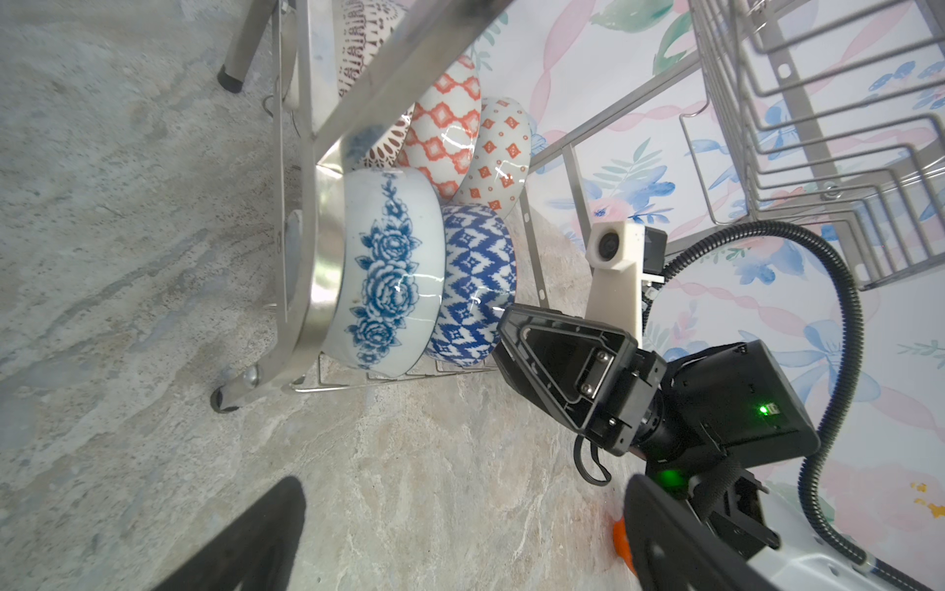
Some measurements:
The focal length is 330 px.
How far forward of the tool tip is the blue rose bowl at (x=388, y=276), along the tool axis? (in mm) No need to be exact. Digits only.
78
how much to move the arm left or right and up or down so it lines up with the blue rose bowl at (x=388, y=276)
(in mm) No need to be exact.
left: 33; up: 31
